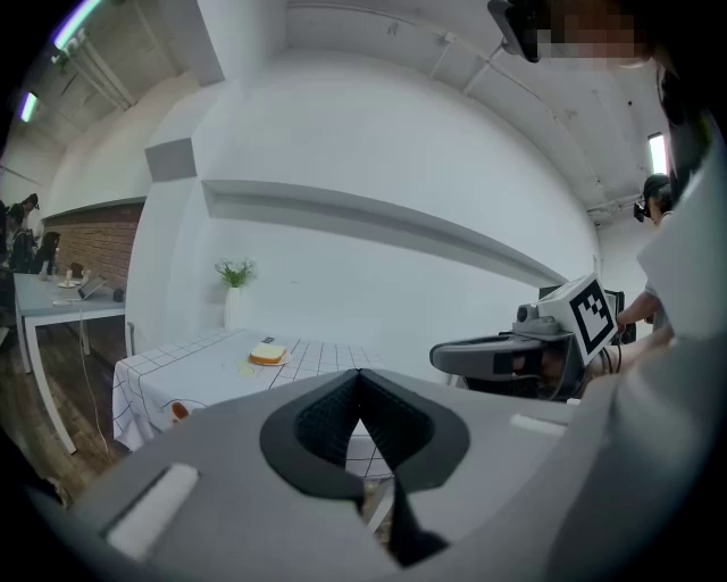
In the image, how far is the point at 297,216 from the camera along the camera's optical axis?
63.3 cm

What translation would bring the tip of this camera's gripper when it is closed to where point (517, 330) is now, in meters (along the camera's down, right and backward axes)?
(-0.005, 0.177, -0.050)

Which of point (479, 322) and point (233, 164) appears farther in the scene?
point (479, 322)

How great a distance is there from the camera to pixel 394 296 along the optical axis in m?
0.781

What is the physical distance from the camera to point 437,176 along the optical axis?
60.2 centimetres

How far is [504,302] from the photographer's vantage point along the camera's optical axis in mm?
1015

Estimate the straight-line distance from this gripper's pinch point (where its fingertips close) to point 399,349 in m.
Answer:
0.773

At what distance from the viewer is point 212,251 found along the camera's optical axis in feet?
1.835

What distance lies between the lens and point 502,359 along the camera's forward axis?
0.389 feet

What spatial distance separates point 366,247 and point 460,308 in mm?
641

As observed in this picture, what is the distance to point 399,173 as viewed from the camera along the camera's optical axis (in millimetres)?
559

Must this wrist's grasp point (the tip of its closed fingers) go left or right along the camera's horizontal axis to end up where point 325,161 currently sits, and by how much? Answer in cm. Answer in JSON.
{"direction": "left", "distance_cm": 13.5}

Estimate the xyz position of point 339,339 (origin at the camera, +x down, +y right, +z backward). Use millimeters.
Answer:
(220, -102, -736)

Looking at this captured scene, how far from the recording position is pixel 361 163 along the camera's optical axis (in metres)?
0.522

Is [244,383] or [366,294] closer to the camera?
[244,383]

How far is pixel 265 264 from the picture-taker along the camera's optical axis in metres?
0.624

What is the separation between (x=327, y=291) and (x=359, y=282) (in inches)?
5.52

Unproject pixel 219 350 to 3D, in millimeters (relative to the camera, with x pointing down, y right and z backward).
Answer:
(251, -585, -563)

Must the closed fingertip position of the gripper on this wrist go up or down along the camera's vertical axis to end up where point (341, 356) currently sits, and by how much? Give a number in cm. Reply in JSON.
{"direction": "down", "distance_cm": 25.0}

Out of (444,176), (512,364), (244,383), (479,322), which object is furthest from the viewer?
(479,322)

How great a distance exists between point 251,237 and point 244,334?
1.331 feet

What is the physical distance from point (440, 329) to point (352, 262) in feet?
1.944

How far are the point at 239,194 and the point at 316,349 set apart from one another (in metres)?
0.733

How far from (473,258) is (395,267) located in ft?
1.671

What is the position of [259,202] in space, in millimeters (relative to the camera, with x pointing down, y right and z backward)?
(-349, -412, -586)

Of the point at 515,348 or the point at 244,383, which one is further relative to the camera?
the point at 244,383

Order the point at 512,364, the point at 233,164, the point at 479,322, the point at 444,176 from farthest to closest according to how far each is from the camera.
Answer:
the point at 479,322 → the point at 444,176 → the point at 233,164 → the point at 512,364
